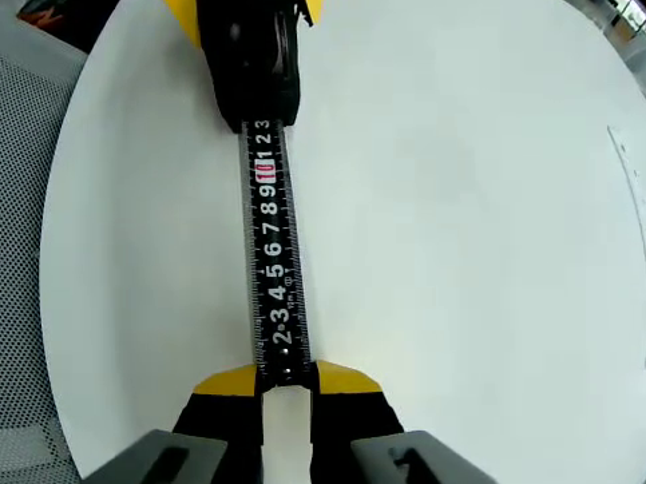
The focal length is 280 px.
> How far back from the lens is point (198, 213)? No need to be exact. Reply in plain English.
139 millimetres or so.
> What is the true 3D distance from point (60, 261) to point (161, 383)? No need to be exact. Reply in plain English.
My estimate is 108 millimetres.
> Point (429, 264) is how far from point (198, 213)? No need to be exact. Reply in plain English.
Around 125 millimetres, point to point.
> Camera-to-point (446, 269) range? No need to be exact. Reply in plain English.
It's 141 millimetres away.
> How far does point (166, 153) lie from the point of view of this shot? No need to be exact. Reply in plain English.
Somewhere near 145 millimetres.
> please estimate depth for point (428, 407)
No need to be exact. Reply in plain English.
Estimated at 126 millimetres.
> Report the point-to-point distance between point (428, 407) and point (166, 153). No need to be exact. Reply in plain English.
About 209 millimetres.
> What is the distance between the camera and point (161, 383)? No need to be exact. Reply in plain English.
The camera is 119 millimetres from point (161, 383).
